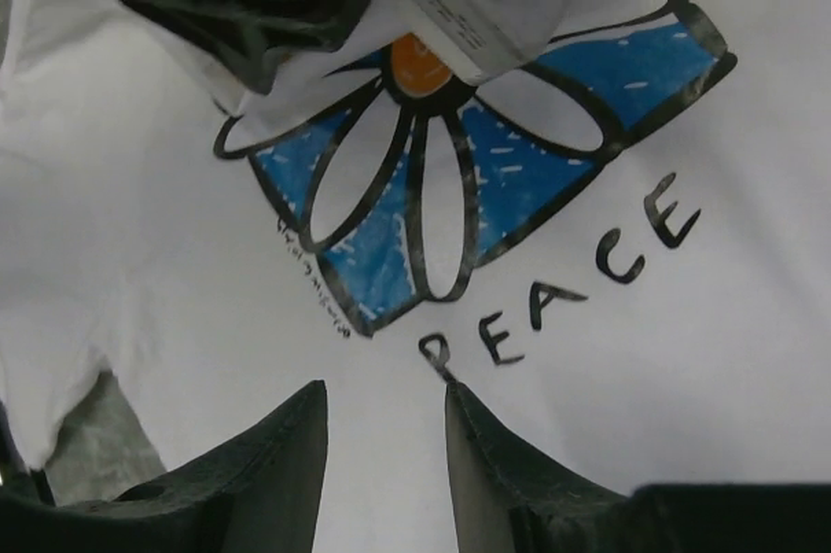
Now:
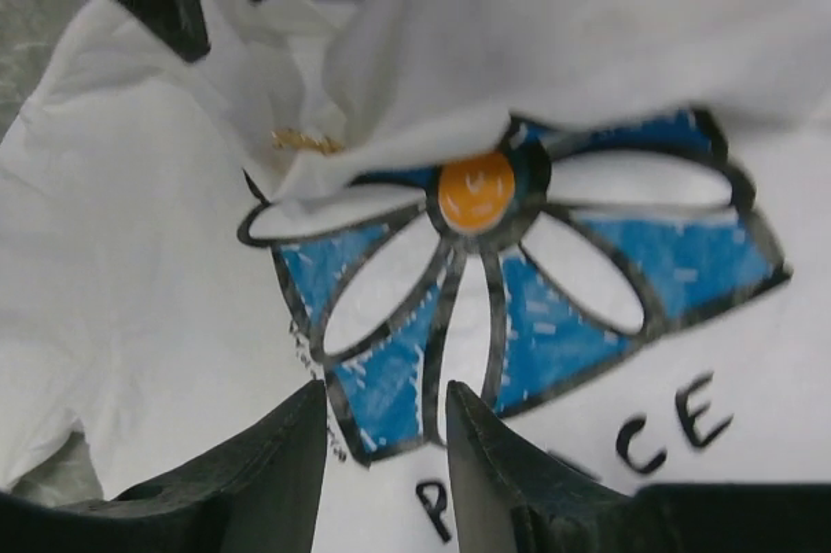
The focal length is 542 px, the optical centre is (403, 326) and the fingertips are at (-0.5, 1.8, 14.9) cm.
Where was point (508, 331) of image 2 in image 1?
[478, 180]
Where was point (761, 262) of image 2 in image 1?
[705, 57]
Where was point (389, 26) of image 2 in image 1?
out of view
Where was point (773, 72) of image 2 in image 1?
out of view
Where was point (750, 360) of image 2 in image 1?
[709, 153]
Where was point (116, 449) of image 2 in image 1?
[141, 376]
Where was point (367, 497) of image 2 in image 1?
[374, 364]
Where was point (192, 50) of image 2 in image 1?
out of view
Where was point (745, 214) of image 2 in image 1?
[682, 15]
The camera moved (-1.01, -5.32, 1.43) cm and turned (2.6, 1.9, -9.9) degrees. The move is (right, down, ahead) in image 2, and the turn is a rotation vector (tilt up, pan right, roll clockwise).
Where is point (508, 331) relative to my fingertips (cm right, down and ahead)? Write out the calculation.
Same point in image 1: (478, 180)
Lens distortion: small
Without the rotation = (478, 180) rotated by (-2.6, -1.9, 9.9) degrees = (481, 220)
Disparity in y = 220 - 331 = -111 px
Pixels from centre = 220 - 326 = -106 px
Depth = (focal length · move down - pixels from centre · move ahead) / disparity = (542 · (-5.32) - (-106) · 1.43) / (-111) = (-2883.44 - (-151.58)) / (-111) = -2731.86 / (-111) = 24.6 cm
Right of the camera = (x - centre x) · depth / focal length = (508 - 403) · 24.6 / 542 = 4.8 cm
Down from the camera = (y - centre y) · depth / focal length = (331 - 326) · 24.6 / 542 = 0.2 cm
Offset = (right, down, depth) - fingertips = (4.8, 0.2, 24.6) - (-0.5, 1.8, 14.9) = (5.3, -1.6, 9.7) cm
Is that point where the fingertips would close? no
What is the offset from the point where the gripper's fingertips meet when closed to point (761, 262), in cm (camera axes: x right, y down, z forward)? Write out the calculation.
Same point in image 1: (705, 57)
Lens distortion: small
Without the rotation = (705, 57) rotated by (-2.6, -1.9, 9.9) degrees = (714, 143)
Disparity in y = 143 - 262 = -119 px
Pixels from centre = 143 - 326 = -183 px
Depth = (focal length · move down - pixels from centre · move ahead) / disparity = (542 · (-5.32) - (-183) · 1.43) / (-119) = (-2883.44 - (-261.69)) / (-119) = -2621.75 / (-119) = 22.0 cm
Right of the camera ≈ 14.7 cm
Down from the camera ≈ -2.6 cm
Offset = (right, down, depth) - fingertips = (14.7, -2.6, 22.0) - (-0.5, 1.8, 14.9) = (15.2, -4.4, 7.1) cm
Is that point where the fingertips would close? no
